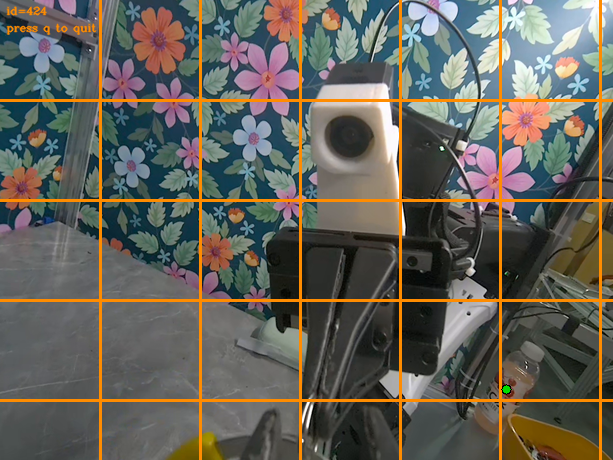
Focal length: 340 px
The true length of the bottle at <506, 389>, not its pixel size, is 19.7 cm.
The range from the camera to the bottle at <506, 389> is 69.6 cm.
